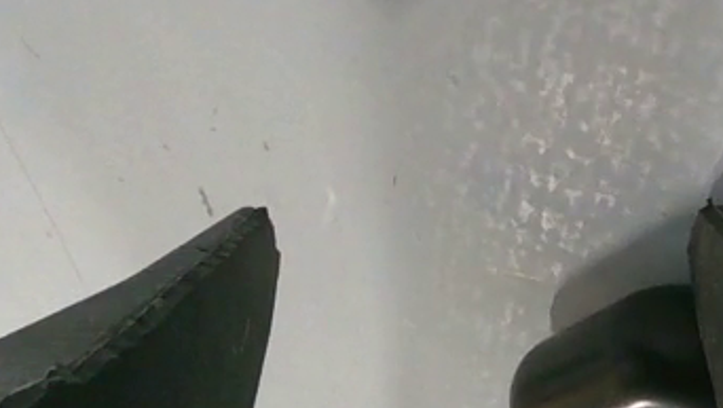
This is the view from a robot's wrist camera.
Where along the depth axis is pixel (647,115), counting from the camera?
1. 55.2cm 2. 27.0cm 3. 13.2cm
3.

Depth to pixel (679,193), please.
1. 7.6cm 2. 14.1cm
2.

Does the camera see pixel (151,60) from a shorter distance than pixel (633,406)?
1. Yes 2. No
2.

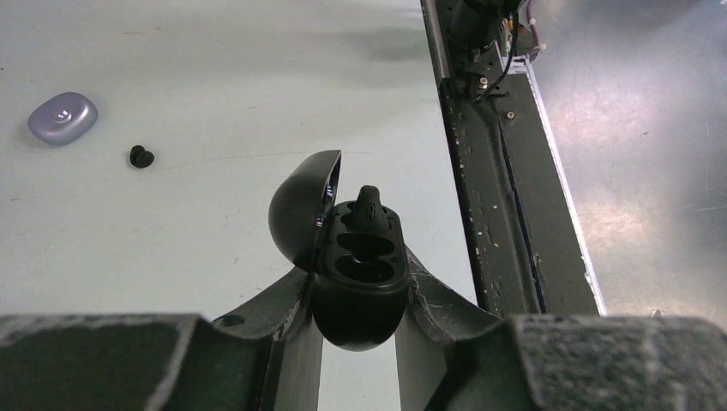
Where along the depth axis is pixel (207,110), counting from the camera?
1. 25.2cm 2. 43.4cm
2.

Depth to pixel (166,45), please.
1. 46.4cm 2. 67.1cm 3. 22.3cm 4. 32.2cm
1.

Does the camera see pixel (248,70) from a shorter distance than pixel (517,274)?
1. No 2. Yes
1.

